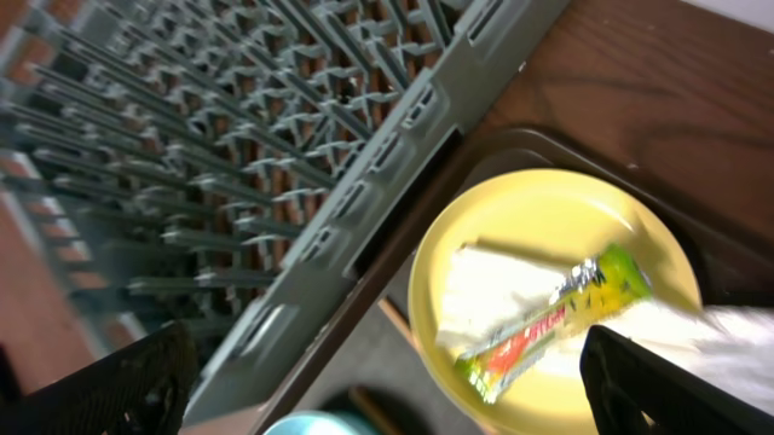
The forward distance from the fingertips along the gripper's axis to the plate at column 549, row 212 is 8in.
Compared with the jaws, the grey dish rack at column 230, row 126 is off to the left.
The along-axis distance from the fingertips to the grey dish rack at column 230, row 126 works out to 14in.
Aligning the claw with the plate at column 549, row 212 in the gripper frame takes 5in right and 2in down.
